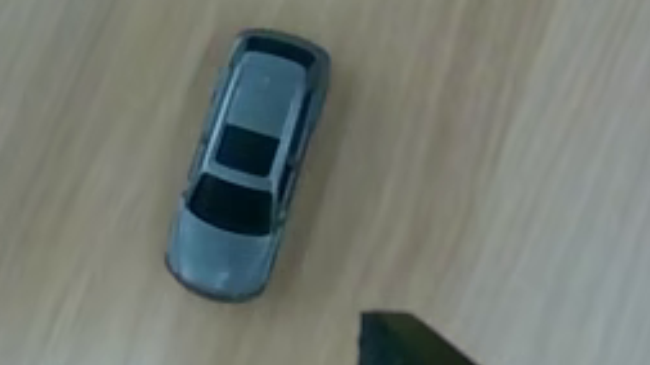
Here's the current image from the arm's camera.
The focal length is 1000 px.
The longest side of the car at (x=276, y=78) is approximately 6.9 cm.
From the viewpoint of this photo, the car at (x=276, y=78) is 24.7 cm away.
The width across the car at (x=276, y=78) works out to 2.5 cm.
